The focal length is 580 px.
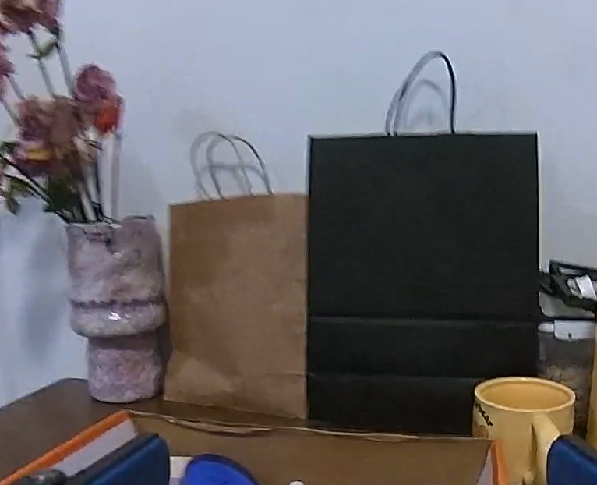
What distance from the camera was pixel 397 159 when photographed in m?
0.606

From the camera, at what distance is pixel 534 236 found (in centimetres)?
55.7

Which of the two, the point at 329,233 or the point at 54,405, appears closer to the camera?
the point at 329,233

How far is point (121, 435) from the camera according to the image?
1.567 feet

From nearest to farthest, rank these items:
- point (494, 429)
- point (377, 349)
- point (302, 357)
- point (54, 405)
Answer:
point (494, 429), point (377, 349), point (302, 357), point (54, 405)

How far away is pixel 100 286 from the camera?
27.78 inches

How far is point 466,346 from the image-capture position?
0.583 meters

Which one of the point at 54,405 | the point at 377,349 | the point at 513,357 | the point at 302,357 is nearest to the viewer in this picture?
the point at 513,357

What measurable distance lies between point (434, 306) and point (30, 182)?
538 mm

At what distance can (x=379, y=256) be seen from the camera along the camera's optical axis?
0.614 meters

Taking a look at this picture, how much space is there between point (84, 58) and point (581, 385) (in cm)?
82.5

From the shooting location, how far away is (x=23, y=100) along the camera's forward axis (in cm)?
62.3

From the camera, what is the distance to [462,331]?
584 mm

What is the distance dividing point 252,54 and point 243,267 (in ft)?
0.938

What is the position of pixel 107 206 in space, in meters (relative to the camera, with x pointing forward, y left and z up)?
(0.825, 0.281, 0.057)

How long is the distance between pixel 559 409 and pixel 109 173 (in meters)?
0.674

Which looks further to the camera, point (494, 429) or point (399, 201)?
point (399, 201)

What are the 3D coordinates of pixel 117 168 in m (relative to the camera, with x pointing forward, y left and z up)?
(0.826, 0.268, 0.111)

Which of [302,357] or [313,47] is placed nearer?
[302,357]

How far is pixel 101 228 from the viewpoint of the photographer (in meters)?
0.700

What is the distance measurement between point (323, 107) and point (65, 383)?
549 millimetres

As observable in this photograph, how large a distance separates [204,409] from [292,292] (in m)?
0.185

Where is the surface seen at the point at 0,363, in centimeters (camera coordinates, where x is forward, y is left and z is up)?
(93.6, 54.5, -20.3)
